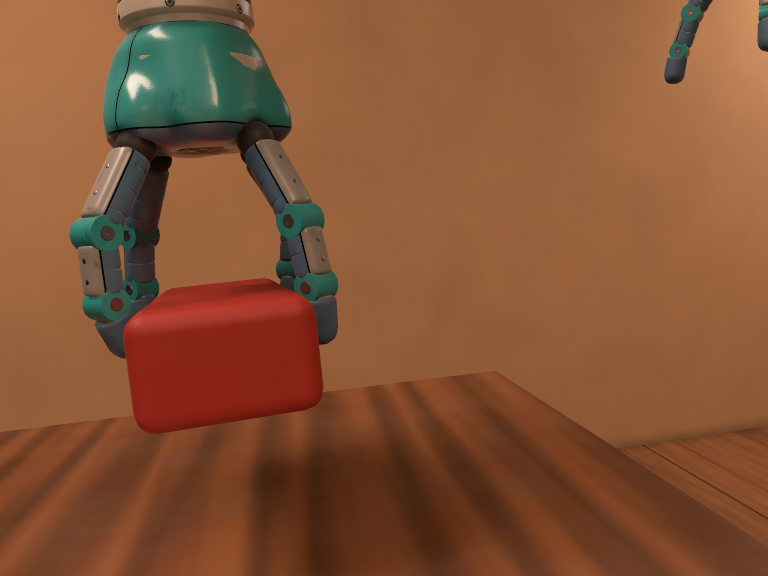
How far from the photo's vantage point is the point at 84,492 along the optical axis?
1.262 ft

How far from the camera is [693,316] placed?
2369 millimetres

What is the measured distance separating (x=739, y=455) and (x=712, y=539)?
2.260m

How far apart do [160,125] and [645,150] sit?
227.3cm

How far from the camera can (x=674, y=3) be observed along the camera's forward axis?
2236 millimetres

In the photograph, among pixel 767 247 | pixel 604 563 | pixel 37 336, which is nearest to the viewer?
pixel 604 563

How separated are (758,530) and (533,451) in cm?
170.2

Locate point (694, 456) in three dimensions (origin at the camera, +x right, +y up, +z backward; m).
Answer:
(1.061, -0.576, -2.242)

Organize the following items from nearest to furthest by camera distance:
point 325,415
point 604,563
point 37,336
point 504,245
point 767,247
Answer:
point 604,563 → point 325,415 → point 37,336 → point 504,245 → point 767,247

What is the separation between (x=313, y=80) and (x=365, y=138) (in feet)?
0.783

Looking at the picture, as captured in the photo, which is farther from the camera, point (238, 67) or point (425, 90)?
point (425, 90)

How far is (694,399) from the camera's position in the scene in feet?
7.885

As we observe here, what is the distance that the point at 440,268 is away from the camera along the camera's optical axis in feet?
7.150

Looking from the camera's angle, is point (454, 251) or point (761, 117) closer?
point (454, 251)

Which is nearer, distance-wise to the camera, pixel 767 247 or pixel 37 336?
pixel 37 336

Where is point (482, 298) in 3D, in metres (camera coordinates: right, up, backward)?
(0.333, -0.035, -2.216)

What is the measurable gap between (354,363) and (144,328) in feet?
6.370

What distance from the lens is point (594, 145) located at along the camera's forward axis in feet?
7.332

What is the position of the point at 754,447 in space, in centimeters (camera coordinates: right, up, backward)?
(128.7, -55.4, -227.9)

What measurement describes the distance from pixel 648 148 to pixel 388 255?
0.985 meters

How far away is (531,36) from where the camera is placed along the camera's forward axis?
7.077 ft

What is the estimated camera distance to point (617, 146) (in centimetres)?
225.0

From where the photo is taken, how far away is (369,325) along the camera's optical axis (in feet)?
7.070
